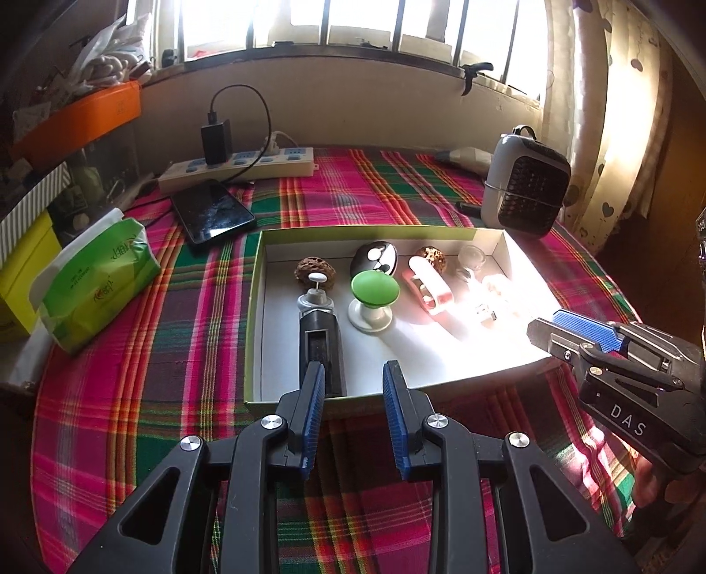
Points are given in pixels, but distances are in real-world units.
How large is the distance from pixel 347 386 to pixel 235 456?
109 mm

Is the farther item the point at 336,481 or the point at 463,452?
the point at 336,481

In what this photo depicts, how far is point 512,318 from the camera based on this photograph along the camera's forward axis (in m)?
0.215

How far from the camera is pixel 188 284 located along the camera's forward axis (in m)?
0.212

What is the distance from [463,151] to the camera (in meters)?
0.445

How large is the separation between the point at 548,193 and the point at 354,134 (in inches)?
15.30

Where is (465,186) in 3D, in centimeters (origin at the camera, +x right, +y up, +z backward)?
(19.6, 19.6, -41.3)

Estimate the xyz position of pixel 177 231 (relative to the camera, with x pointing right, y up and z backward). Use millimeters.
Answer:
(-206, 81, -265)

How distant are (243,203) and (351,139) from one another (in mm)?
308

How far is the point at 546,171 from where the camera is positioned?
0.237 metres

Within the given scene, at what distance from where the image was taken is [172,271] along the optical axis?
221 millimetres

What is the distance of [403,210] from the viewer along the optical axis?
12.73 inches

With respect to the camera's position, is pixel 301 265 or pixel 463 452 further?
pixel 301 265

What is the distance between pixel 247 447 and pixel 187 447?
0.020 m

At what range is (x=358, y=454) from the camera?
5.45 inches

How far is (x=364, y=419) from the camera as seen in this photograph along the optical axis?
153mm

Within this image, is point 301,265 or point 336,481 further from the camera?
point 301,265
